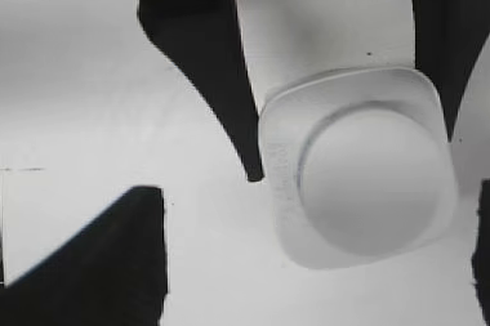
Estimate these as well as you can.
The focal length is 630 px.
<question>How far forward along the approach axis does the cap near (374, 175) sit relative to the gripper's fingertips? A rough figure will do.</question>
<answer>5 cm.</answer>
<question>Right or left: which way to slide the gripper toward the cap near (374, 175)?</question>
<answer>Right.</answer>
